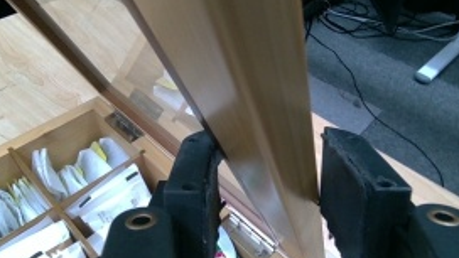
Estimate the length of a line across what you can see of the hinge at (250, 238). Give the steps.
Real size: about 3.6 cm
Opposite edges: (227, 219), (271, 255)
Size in the image = sqrt((271 - 227)^2 + (255 - 219)^2) = 57 px
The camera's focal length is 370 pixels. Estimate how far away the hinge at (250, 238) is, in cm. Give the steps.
Distance from the camera = focal length * real size / size in the image = 370 * 3.6 / 57 = 23.4 cm
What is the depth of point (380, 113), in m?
1.41
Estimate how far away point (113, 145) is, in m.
0.31
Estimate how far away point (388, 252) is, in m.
0.07
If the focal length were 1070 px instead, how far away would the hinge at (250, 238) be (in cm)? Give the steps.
Distance from the camera = focal length * real size / size in the image = 1070 * 3.6 / 57 = 67.6 cm
